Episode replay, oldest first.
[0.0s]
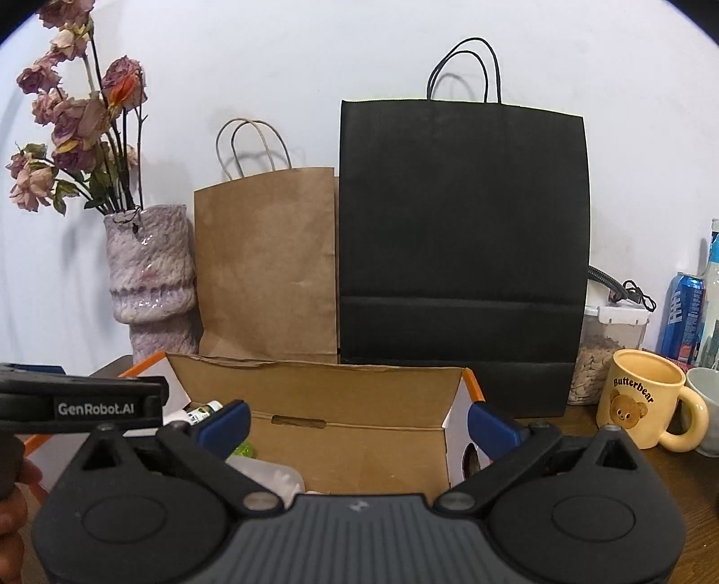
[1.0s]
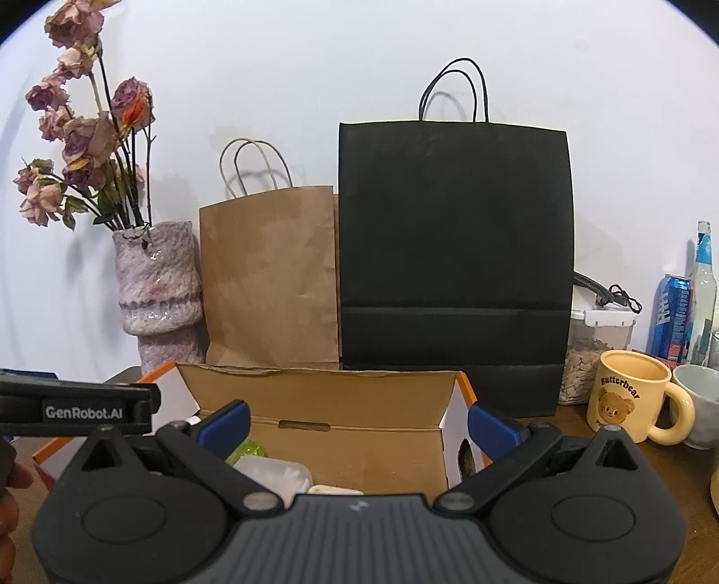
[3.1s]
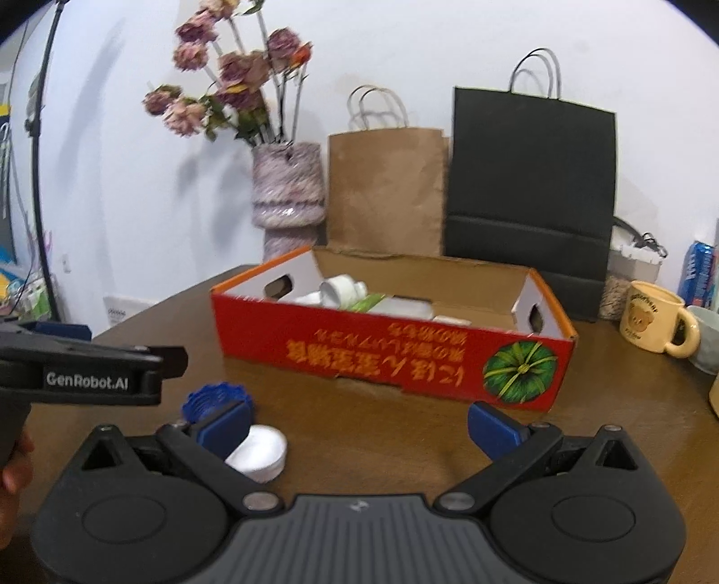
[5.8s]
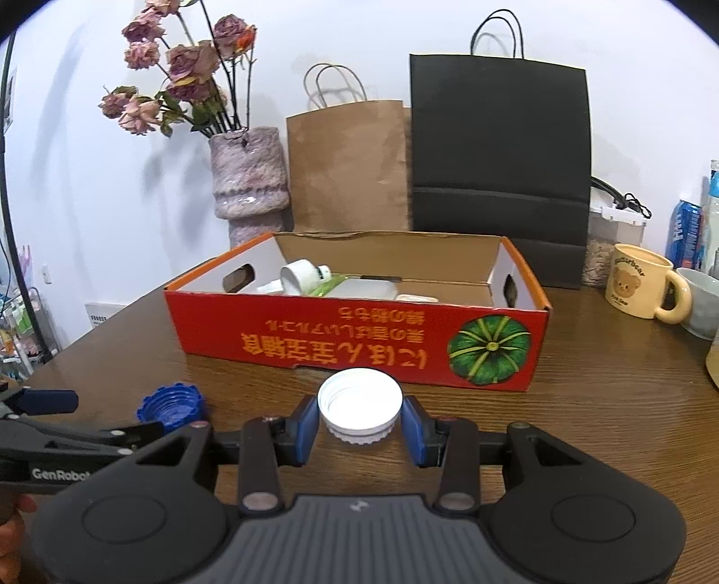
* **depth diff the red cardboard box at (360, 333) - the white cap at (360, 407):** 3.8 inches
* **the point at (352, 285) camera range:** 13.2 inches
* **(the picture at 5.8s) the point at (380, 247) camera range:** 17.3 inches
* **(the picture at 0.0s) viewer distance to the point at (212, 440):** 3.8 inches
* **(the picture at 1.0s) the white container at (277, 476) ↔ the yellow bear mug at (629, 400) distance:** 13.3 inches
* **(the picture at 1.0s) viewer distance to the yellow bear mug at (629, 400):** 9.9 inches
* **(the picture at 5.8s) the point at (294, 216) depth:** 22.0 inches
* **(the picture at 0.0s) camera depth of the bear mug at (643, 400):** 9.0 inches
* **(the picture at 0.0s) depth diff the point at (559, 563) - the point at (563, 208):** -9.0 inches
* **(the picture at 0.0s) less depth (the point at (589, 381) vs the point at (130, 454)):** the point at (130, 454)
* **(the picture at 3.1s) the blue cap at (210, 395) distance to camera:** 9.4 inches
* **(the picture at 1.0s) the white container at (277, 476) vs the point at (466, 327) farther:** the point at (466, 327)
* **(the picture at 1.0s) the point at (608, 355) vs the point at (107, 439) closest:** the point at (107, 439)
